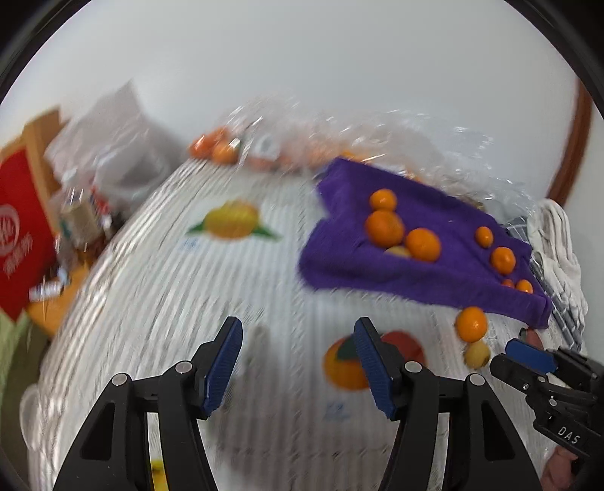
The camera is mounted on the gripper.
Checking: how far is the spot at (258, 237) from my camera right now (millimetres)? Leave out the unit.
209
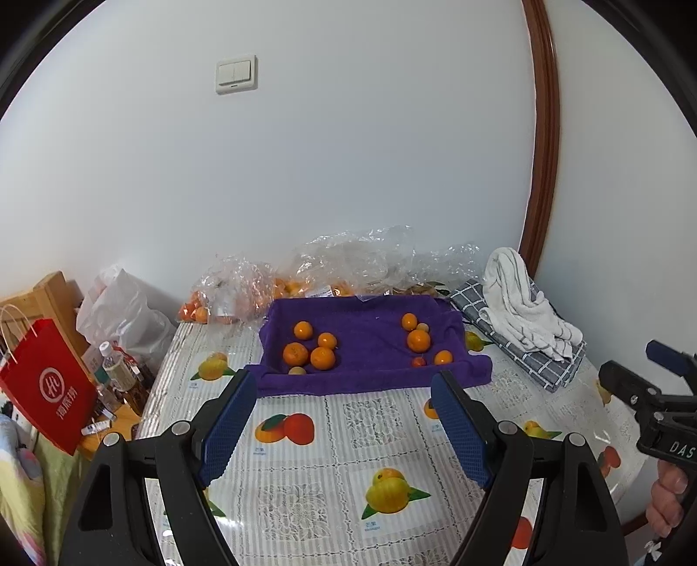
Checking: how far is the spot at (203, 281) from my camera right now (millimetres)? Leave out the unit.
508
